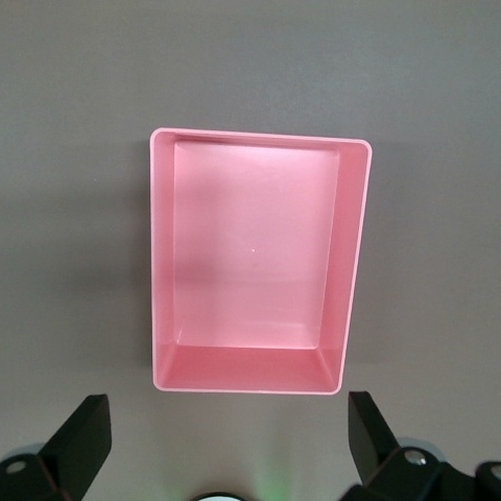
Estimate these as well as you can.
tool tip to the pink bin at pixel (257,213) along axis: 401 mm
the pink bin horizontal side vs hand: right
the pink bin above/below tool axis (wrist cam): up by 67 mm
